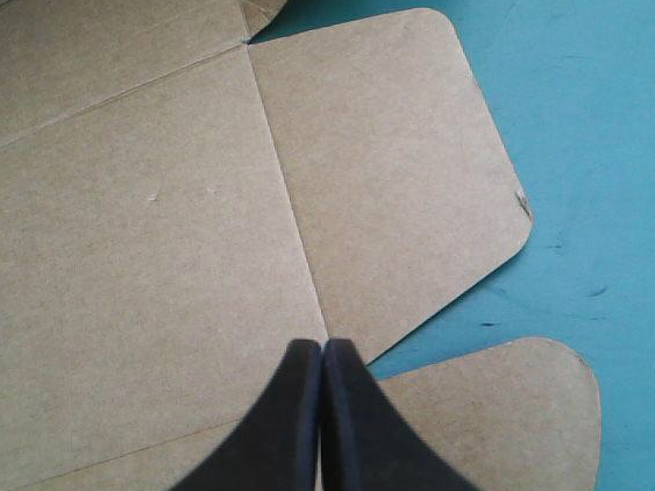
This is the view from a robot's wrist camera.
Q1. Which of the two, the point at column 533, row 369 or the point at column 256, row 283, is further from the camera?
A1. The point at column 256, row 283.

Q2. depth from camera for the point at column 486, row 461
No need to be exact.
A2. Around 223 mm.

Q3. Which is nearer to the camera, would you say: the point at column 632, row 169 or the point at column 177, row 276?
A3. The point at column 632, row 169.

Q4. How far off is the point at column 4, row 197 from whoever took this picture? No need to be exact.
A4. Around 313 mm.

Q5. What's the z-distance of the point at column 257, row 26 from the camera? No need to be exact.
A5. Around 296 mm.

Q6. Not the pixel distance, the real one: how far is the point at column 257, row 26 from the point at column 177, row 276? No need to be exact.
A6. Around 136 mm.

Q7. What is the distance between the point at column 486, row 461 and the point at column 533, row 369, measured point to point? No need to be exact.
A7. Around 39 mm.

